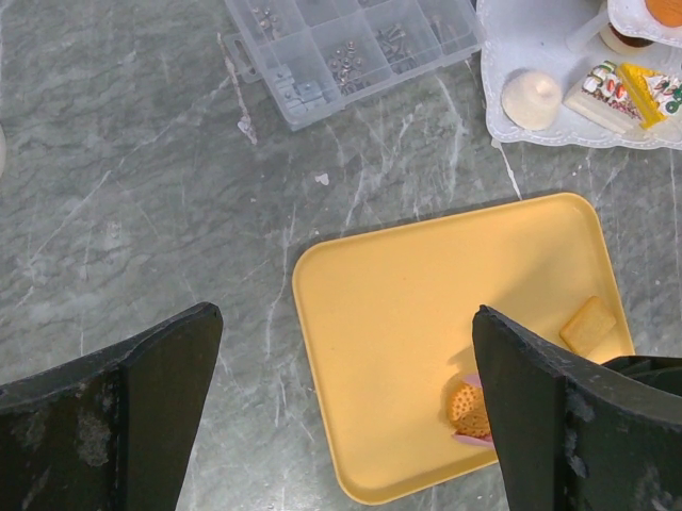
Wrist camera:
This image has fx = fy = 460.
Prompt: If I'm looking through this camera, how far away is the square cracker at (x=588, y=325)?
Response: approximately 43 cm

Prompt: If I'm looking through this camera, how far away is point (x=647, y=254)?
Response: approximately 46 cm

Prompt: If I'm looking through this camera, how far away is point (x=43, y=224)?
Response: approximately 37 cm

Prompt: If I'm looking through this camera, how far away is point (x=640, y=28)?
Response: approximately 32 cm

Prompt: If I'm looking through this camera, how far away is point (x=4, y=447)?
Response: approximately 6 cm

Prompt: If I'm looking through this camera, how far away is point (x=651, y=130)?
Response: approximately 47 cm

